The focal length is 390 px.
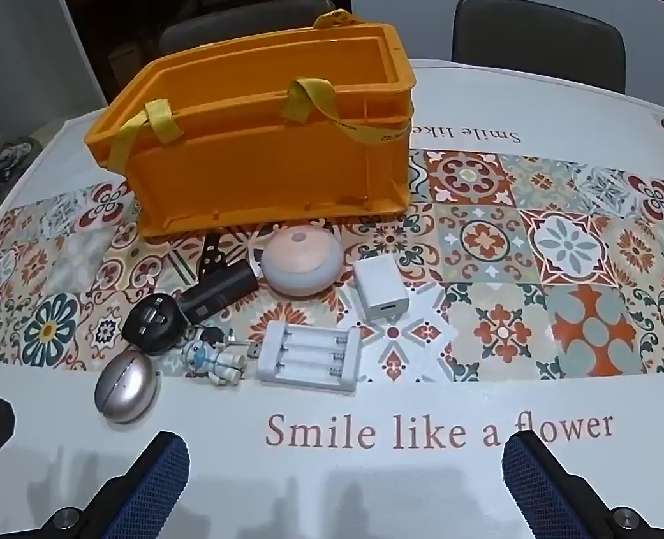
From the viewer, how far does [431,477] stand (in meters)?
0.237

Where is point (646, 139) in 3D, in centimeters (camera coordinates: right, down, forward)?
(52.3, -24.7, 48.4)

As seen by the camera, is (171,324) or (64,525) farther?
(171,324)

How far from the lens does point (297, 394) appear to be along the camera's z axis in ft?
0.939

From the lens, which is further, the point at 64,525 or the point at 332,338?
the point at 332,338

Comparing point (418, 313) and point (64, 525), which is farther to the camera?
point (418, 313)

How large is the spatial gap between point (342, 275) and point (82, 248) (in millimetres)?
334

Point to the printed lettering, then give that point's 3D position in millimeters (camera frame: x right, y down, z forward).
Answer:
(434,432), at (73, 115, 257)

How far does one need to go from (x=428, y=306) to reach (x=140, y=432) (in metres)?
0.265

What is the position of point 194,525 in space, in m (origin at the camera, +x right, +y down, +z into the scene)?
(-0.103, 0.181, 0.228)

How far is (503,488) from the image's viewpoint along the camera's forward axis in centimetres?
22.4

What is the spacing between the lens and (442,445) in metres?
0.250

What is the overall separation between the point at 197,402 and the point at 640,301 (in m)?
0.422

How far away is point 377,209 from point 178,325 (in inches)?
8.29

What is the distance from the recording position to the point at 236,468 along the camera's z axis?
25.4 centimetres

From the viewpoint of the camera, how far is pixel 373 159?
0.337 meters

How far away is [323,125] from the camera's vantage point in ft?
0.985

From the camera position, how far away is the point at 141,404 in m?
0.275
